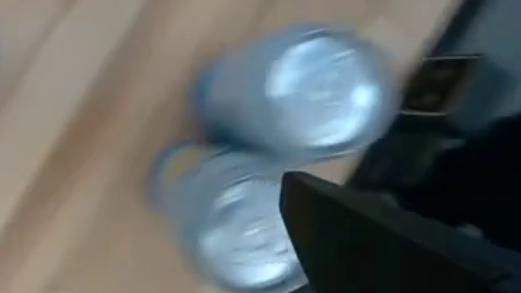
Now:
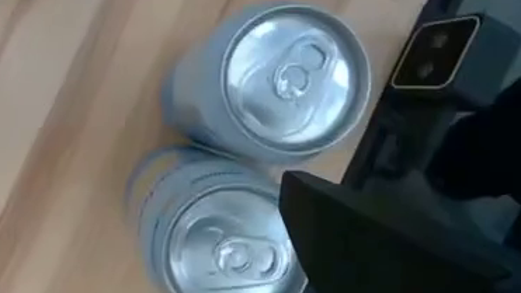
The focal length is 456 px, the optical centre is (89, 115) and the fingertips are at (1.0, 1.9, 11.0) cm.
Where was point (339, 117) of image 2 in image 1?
[357, 128]
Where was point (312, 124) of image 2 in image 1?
[335, 131]
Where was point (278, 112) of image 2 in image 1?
[309, 118]
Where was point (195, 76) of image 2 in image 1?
[239, 78]
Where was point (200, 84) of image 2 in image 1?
[243, 85]
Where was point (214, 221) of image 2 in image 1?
[243, 205]
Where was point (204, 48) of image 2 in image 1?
[247, 56]
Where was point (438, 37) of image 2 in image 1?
[443, 70]
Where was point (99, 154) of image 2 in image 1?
[125, 142]
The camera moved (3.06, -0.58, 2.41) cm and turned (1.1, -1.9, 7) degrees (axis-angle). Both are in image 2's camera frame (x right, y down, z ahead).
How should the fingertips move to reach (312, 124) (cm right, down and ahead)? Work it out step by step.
Same point in image 1: (335, 131)
Lens distortion: small
Corrected for the turn = (335, 131) rotated by (-1.1, 1.9, -7) degrees = (356, 109)
Shift in x = 356 - 312 = 44 px
Pixels from centre = 356 - 89 = 267 px
Depth = (focal length * move right - pixels from centre * move ahead) / shift = (456 * 3.06 - 267 * 2.41) / 44 = (1395.36 - 643.47) / 44 = 751.89 / 44 = 17.1 cm
Right of the camera = (x - centre x) * depth / focal length = (312 - 89) * 17.1 / 456 = 8.4 cm
Down from the camera = (y - centre y) * depth / focal length = (124 - 115) * 17.1 / 456 = 0.3 cm
Offset = (right, down, depth) - fingertips = (8.4, 0.3, 17.1) - (1.0, 1.9, 11.0) = (7.4, -1.6, 6.1) cm
Between the fingers? no
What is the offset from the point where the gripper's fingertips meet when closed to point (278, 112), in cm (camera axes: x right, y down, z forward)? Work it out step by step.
Same point in image 1: (309, 118)
Lens distortion: small
Corrected for the turn = (309, 118) rotated by (-1.1, 1.9, -7) degrees = (327, 99)
Shift in x = 327 - 278 = 49 px
Pixels from centre = 327 - 89 = 238 px
Depth = (focal length * move right - pixels from centre * move ahead) / shift = (456 * 3.06 - 238 * 2.41) / 49 = (1395.36 - 573.58) / 49 = 821.78 / 49 = 16.8 cm
Right of the camera = (x - centre x) * depth / focal length = (278 - 89) * 16.8 / 456 = 7.0 cm
Down from the camera = (y - centre y) * depth / focal length = (112 - 115) * 16.8 / 456 = -0.1 cm
Offset = (right, down, depth) - fingertips = (7.0, -0.1, 16.8) - (1.0, 1.9, 11.0) = (6.0, -2.0, 5.8) cm
Between the fingers? no
